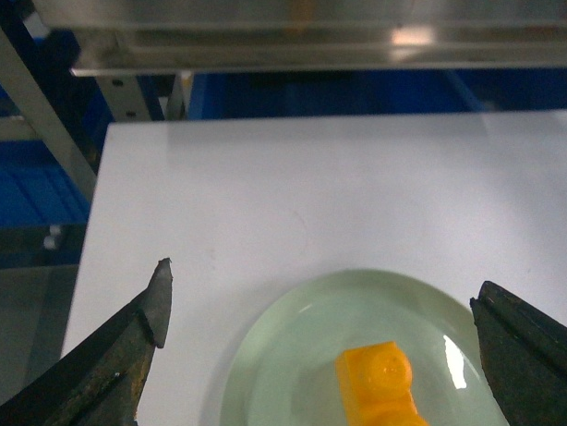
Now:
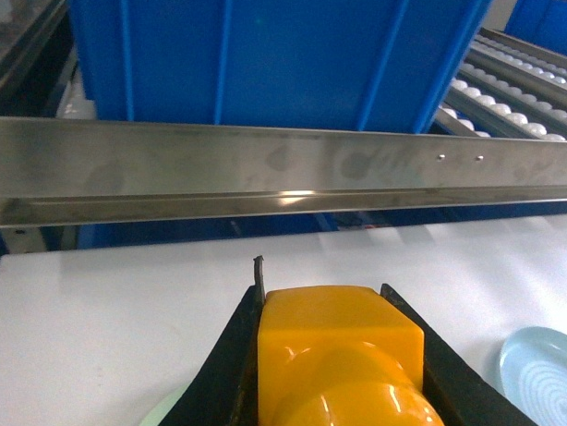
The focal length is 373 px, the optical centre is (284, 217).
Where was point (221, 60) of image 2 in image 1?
out of view
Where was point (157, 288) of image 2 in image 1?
[275, 167]
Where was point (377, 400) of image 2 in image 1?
out of view
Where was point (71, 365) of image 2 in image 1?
[182, 243]
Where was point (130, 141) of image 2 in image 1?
out of view
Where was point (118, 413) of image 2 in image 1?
[234, 301]
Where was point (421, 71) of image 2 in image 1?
out of view
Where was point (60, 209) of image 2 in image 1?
[162, 54]
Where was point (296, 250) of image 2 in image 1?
[449, 132]
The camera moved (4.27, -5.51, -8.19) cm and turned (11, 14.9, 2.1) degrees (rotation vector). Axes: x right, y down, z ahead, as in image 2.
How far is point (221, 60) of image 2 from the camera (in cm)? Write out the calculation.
In image 1: out of view, so can't triangulate
Depth ≈ 27.7 cm
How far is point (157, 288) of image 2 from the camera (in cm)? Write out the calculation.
In image 1: (275, 167)
Lens distortion: small
Without the rotation = (275, 167) rotated by (-11, -14.9, -2.1) degrees = (175, 241)
Disparity in y = 241 - 288 = -47 px
Pixels from centre = 241 - 217 = 24 px
Depth = (focal length · move down - pixels from centre · move ahead) / disparity = (373 · (-5.51) - 24 · (-8.19)) / (-47) = (-2055.23 - (-196.56)) / (-47) = -1858.67 / (-47) = 39.5 cm
